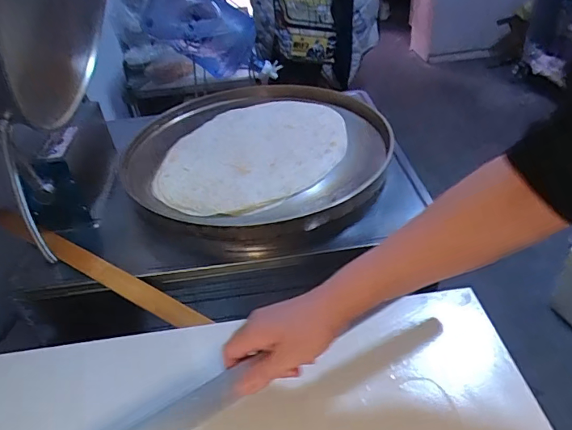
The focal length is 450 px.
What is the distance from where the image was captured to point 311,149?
3.236ft

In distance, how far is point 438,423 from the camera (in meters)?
0.454

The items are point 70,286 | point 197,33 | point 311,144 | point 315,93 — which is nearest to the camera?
point 70,286

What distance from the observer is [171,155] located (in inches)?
39.00

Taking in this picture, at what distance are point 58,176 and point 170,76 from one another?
1158 millimetres

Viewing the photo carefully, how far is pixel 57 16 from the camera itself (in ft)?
3.736

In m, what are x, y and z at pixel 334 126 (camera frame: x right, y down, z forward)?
(0.116, -0.210, 1.070)

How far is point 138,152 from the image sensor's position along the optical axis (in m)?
1.064

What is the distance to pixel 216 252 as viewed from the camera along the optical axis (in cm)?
82.1

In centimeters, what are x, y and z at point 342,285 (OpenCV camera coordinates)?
(5.2, 6.5, 41.5)

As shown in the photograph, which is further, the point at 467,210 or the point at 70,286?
the point at 70,286

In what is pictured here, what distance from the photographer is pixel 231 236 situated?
2.591 feet

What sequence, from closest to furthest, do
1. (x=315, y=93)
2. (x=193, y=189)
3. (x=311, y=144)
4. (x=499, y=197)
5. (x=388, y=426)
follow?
(x=499, y=197), (x=388, y=426), (x=193, y=189), (x=311, y=144), (x=315, y=93)

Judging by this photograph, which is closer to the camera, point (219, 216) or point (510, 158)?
point (510, 158)

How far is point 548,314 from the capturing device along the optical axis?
4.986ft

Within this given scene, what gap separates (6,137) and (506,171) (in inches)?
28.98

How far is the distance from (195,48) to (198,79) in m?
0.262

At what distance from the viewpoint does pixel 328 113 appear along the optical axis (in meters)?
1.145

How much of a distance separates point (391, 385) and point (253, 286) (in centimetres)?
37.3

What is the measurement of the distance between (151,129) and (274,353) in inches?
32.64

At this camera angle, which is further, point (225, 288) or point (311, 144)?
point (311, 144)

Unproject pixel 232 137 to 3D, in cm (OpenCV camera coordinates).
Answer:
(-12.7, -18.4, 106.2)

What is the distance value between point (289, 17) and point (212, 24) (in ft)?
2.102
